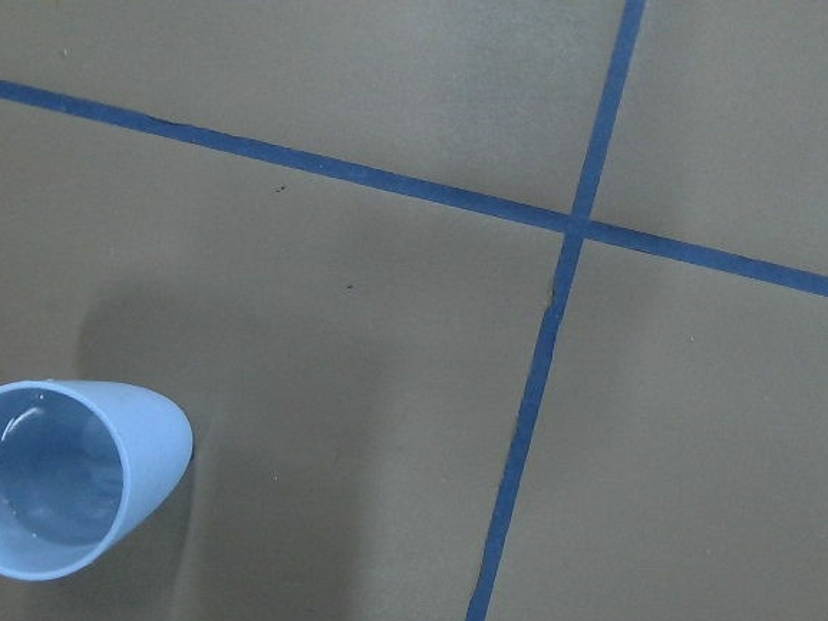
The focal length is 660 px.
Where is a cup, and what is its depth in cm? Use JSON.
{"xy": [53, 466], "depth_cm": 33.0}
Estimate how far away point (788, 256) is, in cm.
34.7
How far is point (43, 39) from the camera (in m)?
0.367
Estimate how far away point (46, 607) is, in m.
0.369
